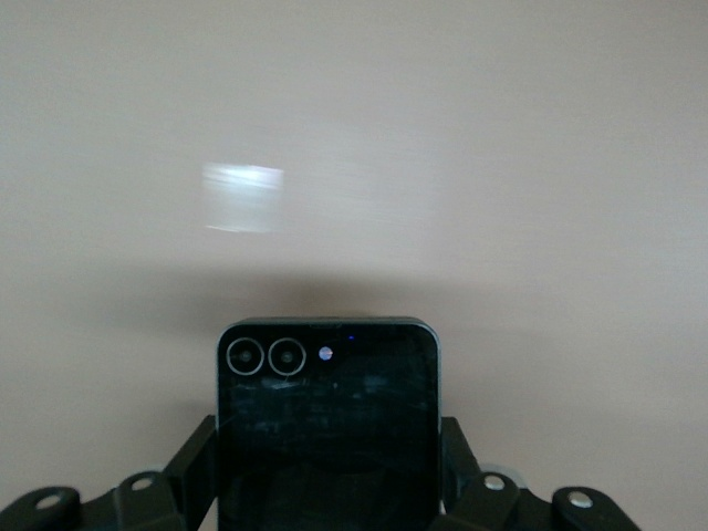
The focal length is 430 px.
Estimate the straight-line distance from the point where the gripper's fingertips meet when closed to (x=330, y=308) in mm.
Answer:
60

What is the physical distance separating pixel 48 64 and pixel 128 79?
34 millimetres

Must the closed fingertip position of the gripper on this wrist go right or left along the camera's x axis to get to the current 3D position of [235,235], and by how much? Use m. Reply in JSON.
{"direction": "left", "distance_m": 0.046}

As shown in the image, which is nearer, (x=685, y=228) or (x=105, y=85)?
(x=105, y=85)

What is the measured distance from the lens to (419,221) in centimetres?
20.4

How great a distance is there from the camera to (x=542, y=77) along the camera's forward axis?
7.96 inches

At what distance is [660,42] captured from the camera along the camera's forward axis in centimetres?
20.4

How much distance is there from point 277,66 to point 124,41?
68mm

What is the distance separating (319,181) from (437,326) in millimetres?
89

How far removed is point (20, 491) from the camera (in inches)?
7.93

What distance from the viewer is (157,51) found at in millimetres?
190

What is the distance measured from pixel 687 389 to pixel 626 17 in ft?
0.617

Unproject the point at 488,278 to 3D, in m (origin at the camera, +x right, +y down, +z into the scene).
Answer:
(0.064, 0.004, 0.208)

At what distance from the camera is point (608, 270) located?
21.2 cm

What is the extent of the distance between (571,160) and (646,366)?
112 millimetres

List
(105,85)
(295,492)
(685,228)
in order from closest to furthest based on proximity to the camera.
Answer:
(295,492)
(105,85)
(685,228)

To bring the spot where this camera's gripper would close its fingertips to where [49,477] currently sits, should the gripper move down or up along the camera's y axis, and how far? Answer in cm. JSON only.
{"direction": "down", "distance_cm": 3.6}

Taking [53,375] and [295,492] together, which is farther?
[53,375]

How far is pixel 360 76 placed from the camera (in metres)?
0.197

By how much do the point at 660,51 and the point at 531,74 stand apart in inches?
2.56

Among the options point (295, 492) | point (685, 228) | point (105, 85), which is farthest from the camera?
point (685, 228)

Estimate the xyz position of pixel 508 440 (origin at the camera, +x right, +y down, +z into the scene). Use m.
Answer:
(0.076, 0.086, 0.215)

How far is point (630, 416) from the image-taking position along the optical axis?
21.9cm

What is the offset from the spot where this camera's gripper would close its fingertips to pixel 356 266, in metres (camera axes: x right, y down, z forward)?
(0.010, -0.064, 0.039)

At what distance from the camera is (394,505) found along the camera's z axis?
132mm

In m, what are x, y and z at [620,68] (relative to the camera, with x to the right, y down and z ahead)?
(0.126, -0.097, 0.204)
